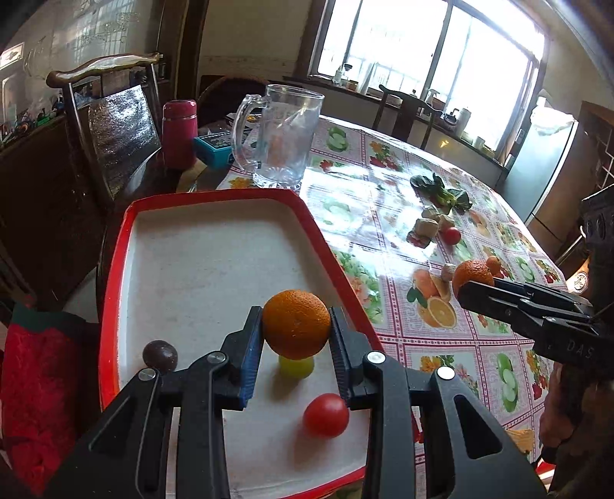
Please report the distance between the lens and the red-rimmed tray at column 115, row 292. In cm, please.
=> 15.7
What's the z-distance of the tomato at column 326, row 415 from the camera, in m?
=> 0.123
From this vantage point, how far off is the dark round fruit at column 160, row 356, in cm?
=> 13.4
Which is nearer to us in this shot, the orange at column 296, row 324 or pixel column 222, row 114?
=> orange at column 296, row 324
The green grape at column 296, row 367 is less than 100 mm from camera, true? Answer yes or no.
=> No
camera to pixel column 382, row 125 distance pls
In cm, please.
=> 136.6
